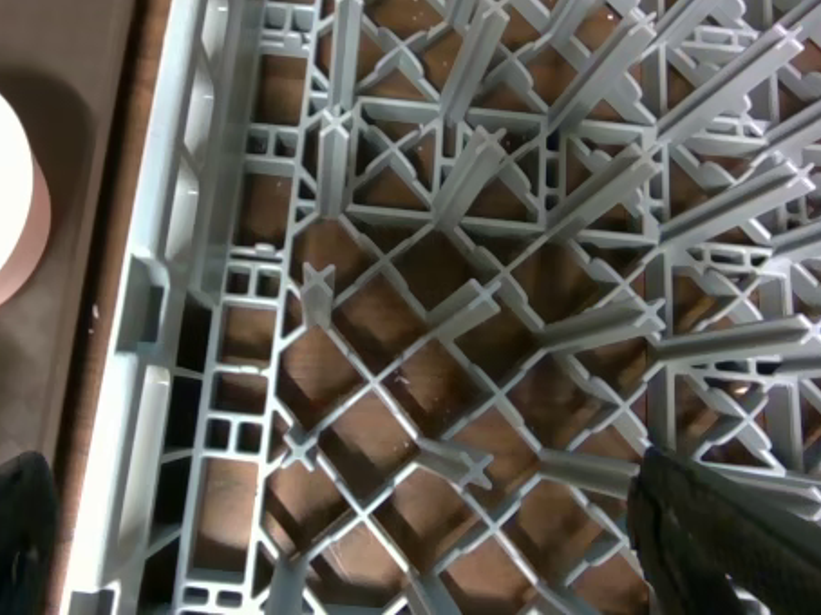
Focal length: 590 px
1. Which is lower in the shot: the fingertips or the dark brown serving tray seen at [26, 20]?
the fingertips
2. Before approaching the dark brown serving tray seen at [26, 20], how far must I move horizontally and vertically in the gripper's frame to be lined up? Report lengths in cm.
16 left and 7 up
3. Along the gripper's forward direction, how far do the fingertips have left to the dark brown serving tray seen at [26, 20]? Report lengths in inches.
10
